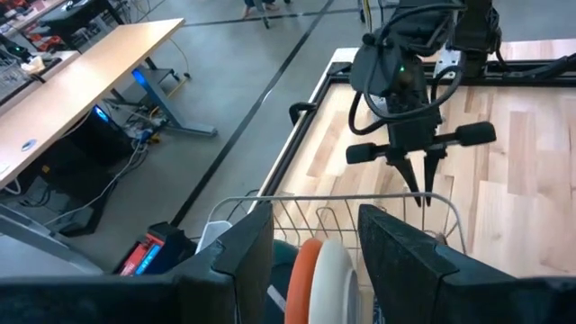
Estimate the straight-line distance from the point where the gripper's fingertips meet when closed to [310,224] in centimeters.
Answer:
50.3

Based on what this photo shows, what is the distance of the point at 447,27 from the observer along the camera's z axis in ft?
1.198

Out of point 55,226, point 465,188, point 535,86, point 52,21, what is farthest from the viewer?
point 52,21

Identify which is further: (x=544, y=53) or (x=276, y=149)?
(x=276, y=149)

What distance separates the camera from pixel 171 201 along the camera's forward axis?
6.575ft

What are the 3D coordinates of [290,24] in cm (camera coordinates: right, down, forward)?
(-0.3, -149.4, 309.6)

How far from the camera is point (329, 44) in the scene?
2.639m

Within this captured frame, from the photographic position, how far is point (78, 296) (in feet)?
0.113

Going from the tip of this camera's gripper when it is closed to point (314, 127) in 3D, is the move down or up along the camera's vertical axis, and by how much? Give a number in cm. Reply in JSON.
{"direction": "up", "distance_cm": 11.9}

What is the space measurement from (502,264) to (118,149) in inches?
101.90

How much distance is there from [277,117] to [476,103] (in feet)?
5.466

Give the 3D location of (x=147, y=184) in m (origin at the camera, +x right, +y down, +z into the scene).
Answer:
(-1.074, 0.151, 2.175)

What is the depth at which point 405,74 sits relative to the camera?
35.3cm

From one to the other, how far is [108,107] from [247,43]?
1.561m

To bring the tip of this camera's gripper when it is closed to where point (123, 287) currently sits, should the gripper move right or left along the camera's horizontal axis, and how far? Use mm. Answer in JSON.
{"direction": "left", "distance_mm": 30}

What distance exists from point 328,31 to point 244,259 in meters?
3.030

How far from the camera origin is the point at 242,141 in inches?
85.62

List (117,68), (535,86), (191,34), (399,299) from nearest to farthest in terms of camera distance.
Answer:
(399,299) → (535,86) → (117,68) → (191,34)

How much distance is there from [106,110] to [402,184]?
3.111 meters

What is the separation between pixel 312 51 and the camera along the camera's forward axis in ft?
8.685

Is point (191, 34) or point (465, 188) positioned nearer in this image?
point (465, 188)

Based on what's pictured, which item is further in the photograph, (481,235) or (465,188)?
(465,188)

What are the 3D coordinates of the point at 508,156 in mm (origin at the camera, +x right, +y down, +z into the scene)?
(426, -17, 563)

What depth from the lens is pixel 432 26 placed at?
14.26 inches

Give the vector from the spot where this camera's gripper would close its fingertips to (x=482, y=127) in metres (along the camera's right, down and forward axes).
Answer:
(0.225, -0.065, 0.244)

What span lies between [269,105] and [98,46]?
126.9 centimetres

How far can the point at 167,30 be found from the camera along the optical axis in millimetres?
1792
